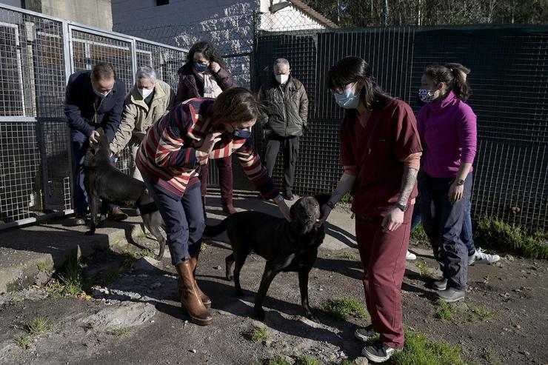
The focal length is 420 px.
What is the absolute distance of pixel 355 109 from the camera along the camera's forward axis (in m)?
2.76

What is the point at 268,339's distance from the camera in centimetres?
298

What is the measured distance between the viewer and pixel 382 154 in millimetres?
2594

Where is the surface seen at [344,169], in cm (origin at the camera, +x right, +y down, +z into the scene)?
(50, -9, 298)

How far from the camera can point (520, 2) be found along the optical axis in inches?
901

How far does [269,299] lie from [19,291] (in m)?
2.19

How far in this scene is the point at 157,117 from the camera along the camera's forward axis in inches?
209

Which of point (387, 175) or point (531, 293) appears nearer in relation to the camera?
point (387, 175)

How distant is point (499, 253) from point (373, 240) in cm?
332

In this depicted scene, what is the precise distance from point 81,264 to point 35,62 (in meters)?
2.75

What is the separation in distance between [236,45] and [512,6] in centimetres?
1945

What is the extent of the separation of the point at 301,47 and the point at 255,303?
4404 mm

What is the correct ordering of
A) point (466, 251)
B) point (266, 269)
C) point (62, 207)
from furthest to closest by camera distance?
1. point (62, 207)
2. point (466, 251)
3. point (266, 269)

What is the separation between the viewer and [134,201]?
182 inches

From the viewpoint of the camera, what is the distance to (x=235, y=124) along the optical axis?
8.87 feet

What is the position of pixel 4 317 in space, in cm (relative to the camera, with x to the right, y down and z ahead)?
(-204, 102, 319)

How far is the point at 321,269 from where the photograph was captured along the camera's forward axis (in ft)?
14.8

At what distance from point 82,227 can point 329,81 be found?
146 inches

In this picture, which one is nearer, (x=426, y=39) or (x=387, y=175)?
(x=387, y=175)

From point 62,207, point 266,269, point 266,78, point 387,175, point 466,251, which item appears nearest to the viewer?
point 387,175

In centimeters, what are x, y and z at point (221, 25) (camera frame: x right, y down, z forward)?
(-128, -384, 1030)

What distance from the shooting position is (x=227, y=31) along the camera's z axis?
1023 centimetres

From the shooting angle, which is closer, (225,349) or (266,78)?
(225,349)
